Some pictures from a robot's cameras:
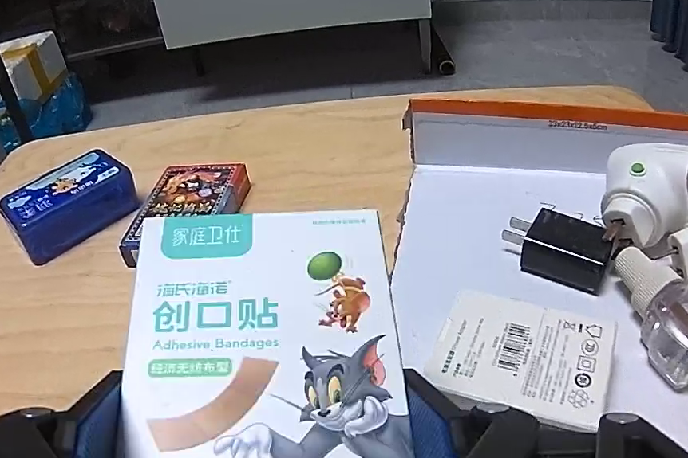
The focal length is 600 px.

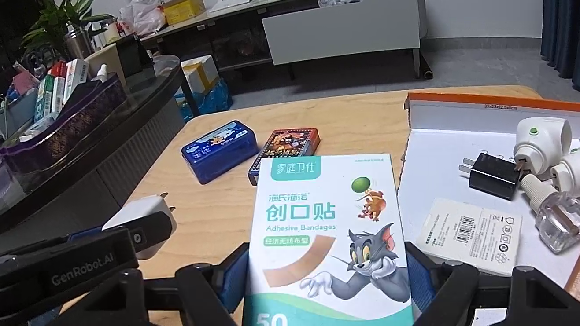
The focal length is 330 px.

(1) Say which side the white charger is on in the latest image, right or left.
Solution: right
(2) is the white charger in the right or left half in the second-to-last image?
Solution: right
